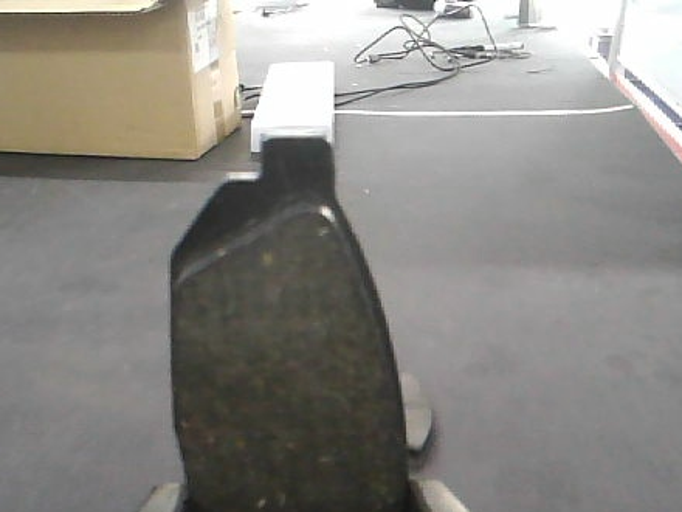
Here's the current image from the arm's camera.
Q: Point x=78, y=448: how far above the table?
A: Its height is 0.0 inches.
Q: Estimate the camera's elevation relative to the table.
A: The camera is at 13.8 inches.
